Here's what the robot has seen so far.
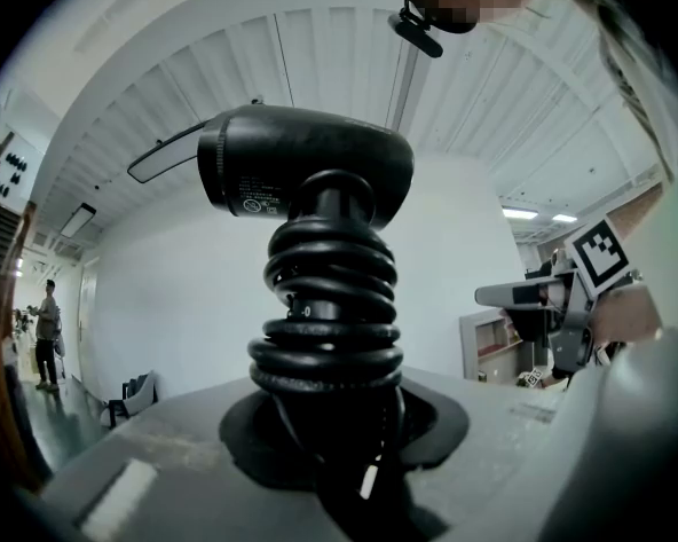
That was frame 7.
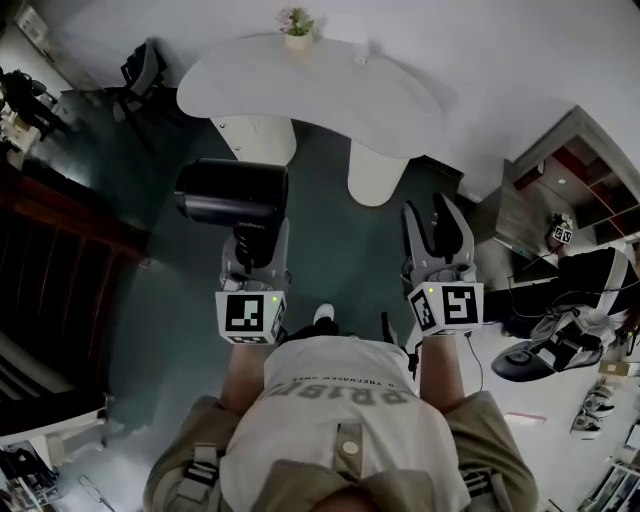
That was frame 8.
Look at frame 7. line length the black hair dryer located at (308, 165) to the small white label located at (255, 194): 0.036 m.
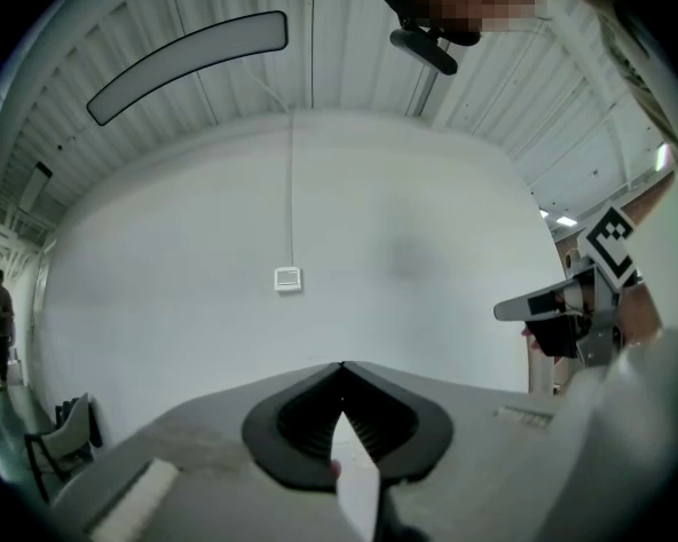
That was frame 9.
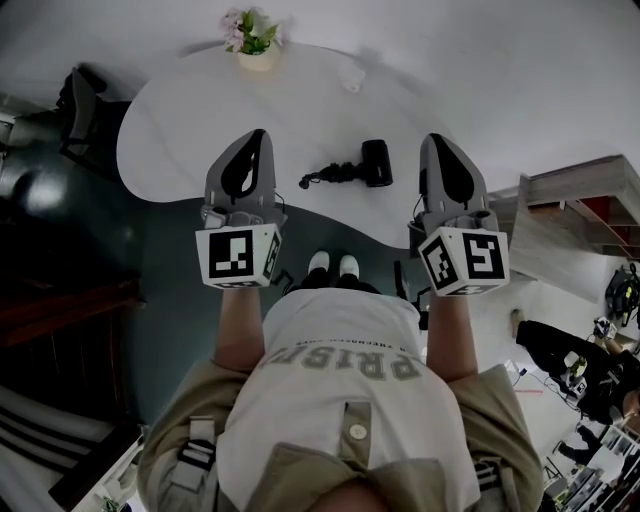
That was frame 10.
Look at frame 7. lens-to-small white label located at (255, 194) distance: 0.094 m.
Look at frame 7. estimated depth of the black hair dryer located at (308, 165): 0.088 m.
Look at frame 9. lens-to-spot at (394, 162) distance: 0.784 m.
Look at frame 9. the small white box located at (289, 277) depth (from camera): 0.540 m.
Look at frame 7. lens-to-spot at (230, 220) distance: 1.189 m.
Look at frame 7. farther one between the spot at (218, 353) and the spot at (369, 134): The spot at (218, 353).
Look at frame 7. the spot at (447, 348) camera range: 0.952 m.
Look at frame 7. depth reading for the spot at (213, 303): 1.041 m.
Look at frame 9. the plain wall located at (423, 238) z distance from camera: 0.663 m.
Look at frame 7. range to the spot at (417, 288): 1.048 m.
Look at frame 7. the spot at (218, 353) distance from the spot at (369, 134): 1.367 m.
